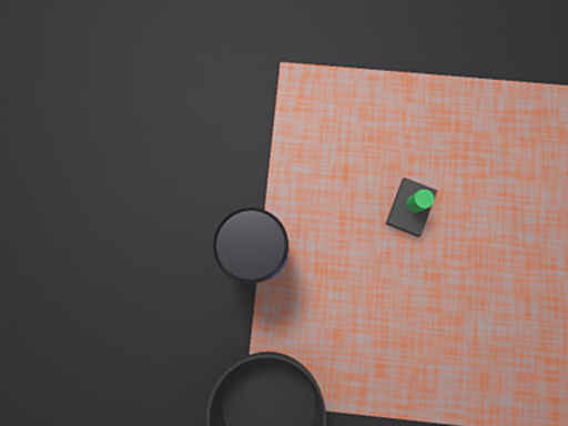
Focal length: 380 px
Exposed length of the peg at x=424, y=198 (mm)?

32 mm

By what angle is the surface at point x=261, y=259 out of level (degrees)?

0 degrees

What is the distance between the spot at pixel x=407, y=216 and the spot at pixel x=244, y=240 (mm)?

215 mm

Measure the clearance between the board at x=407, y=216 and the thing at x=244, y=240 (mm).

124 mm

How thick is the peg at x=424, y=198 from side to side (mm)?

22 mm

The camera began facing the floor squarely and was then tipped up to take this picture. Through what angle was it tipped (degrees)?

9 degrees

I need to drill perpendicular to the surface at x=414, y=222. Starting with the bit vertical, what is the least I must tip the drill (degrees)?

0 degrees

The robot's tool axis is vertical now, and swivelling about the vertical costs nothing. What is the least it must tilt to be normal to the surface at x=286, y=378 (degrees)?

0 degrees

